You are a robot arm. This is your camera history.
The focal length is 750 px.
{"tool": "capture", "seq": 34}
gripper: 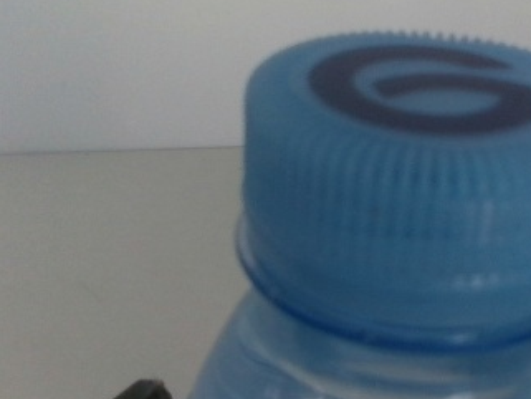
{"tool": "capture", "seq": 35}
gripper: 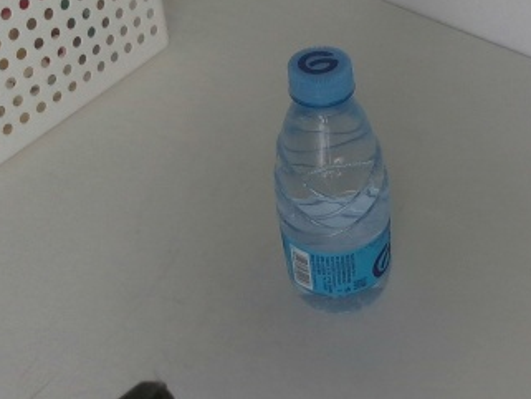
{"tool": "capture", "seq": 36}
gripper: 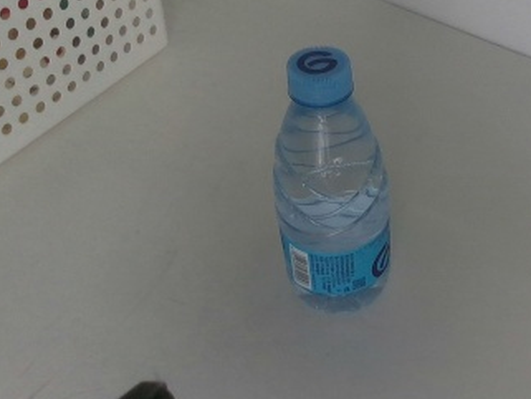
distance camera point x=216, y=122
Point x=216, y=122 sits about 61.0cm away.
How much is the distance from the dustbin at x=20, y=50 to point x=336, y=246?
It's about 29.3cm.
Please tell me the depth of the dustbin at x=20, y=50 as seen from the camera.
I'd say 56.3cm.
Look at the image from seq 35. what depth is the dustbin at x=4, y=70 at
Roughly 55.6cm from the viewpoint.
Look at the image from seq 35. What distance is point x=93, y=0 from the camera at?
It's roughly 60.0cm from the lens.
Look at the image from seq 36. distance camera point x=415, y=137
Roughly 57.1cm from the viewpoint.
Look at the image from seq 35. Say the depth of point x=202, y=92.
I'd say 64.3cm.
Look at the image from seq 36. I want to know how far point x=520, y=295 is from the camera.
About 44.7cm from the camera.
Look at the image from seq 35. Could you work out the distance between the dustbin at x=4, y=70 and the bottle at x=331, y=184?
28.8cm
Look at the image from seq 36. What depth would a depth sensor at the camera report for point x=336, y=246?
Roughly 40.2cm.
